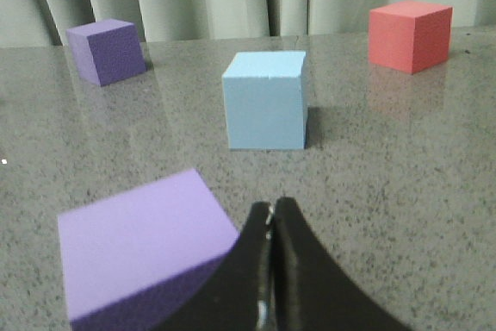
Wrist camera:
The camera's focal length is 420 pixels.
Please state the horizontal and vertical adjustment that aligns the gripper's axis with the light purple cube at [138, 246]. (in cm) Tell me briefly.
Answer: Move 5.4cm left and 3.1cm down.
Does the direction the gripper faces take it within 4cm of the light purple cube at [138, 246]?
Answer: No
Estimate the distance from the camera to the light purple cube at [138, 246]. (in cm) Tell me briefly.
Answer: That's 16.0cm.
